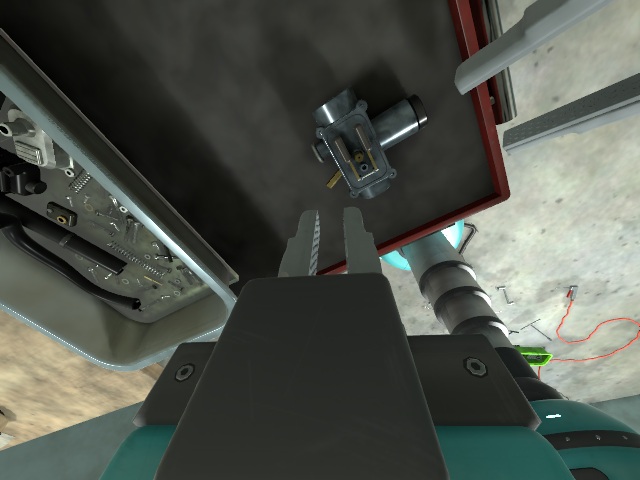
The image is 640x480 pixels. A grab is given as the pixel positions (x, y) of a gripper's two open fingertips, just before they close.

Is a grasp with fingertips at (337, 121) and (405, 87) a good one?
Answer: No

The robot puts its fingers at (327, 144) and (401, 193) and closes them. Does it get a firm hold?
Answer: No

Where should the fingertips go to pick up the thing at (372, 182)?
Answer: [[326, 167], [387, 130]]

